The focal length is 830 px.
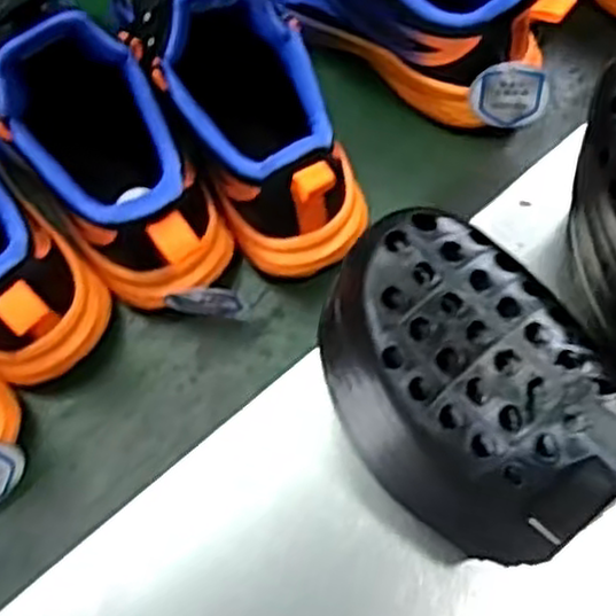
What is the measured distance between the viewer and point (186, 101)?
422 millimetres

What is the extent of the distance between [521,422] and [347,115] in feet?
0.947

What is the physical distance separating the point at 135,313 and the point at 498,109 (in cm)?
24.7

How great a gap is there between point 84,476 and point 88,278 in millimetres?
108

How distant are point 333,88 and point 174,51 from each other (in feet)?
0.508

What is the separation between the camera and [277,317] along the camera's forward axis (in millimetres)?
487

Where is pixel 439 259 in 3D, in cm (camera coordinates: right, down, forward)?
(5.4, -2.0, 33.3)

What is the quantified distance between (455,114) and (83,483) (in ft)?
0.993

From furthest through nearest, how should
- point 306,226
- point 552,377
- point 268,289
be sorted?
1. point 268,289
2. point 306,226
3. point 552,377

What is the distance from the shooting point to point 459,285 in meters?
0.328

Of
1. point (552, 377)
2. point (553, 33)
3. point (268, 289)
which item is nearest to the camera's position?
point (552, 377)

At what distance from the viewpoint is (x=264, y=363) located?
0.477 m

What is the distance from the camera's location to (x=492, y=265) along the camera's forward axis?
334 mm

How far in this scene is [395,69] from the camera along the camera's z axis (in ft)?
1.648

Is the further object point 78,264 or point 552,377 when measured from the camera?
point 78,264

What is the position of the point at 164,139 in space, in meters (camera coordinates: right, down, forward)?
(-0.074, -0.088, 0.432)

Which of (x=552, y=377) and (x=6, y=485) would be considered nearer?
(x=552, y=377)

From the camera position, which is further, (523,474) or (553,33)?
(553,33)

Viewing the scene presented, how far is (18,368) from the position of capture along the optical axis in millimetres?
457

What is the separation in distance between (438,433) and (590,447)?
0.201 ft

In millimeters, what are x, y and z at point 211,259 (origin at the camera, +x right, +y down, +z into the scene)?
(-54, -28, 471)

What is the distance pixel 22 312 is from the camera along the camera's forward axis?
0.390 m

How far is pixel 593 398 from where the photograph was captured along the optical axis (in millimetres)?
297
